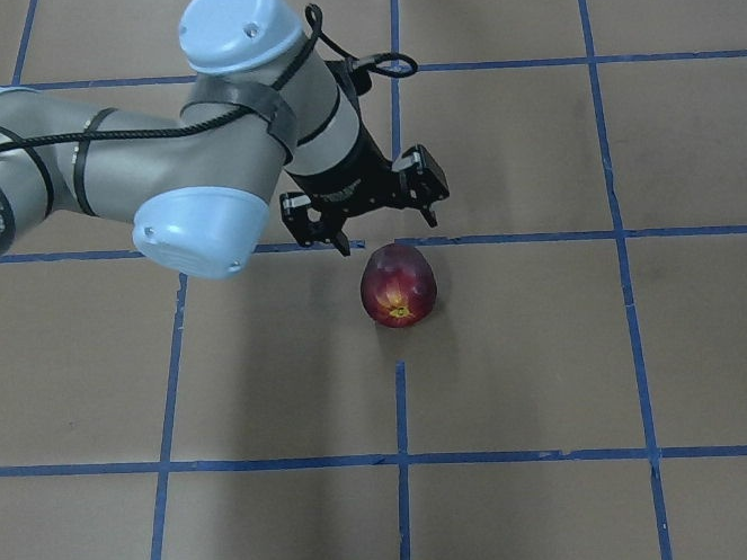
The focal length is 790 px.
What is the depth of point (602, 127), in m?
0.934
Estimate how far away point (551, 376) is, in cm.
80.8
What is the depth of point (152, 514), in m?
0.775
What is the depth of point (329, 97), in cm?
57.4
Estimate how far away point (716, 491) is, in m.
0.755
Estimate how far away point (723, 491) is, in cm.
75.5
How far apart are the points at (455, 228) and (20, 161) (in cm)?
51.5
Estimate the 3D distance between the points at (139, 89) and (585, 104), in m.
0.553
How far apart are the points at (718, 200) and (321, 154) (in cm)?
50.5
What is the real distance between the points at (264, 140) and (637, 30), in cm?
65.5
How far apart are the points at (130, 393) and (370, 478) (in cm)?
27.0
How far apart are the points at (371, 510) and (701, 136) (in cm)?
56.2
